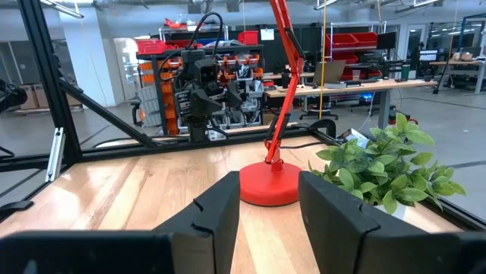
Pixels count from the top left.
- the plant approach depth from the fingertips: 6.0 inches
- the plant left-right offset relative to the gripper: Right: 5.6 inches
